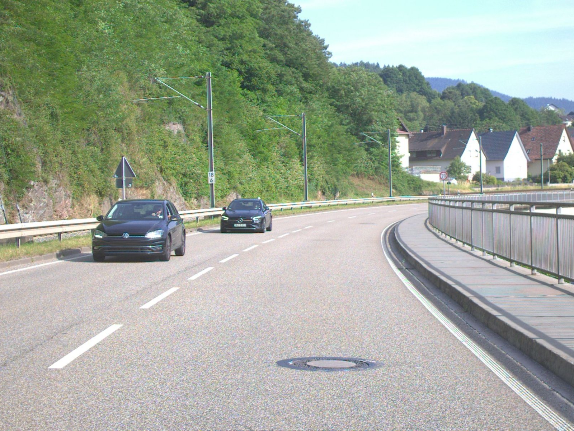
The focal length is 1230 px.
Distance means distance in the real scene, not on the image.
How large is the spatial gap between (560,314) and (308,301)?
181 inches

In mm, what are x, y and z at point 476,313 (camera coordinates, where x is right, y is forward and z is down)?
(2515, 16293, 1281)

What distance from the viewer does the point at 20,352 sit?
1192 centimetres

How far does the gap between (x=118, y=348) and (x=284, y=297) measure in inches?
263

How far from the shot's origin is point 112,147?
6407 centimetres

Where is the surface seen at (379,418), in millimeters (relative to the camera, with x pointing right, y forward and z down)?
(646, 8616, 1414)

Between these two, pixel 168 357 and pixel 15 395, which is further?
pixel 168 357

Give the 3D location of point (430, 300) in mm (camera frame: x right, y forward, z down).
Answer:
(2140, 18352, 1251)

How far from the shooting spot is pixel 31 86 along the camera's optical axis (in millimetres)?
56550

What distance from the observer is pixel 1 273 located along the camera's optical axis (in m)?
23.3

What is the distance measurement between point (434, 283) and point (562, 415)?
1286cm

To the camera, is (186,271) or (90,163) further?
(90,163)

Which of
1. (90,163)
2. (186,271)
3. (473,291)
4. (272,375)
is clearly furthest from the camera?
(90,163)

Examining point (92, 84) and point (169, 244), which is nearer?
point (169, 244)

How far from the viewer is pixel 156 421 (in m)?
8.40

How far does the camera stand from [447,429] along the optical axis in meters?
8.19

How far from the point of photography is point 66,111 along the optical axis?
60.8 m

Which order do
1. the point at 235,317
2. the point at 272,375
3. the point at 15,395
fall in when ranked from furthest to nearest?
1. the point at 235,317
2. the point at 272,375
3. the point at 15,395

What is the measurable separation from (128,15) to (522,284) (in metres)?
62.0

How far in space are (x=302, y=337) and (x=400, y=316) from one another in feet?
9.33

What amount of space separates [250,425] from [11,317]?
25.0ft

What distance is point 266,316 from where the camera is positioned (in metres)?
15.7

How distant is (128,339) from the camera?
12980 mm
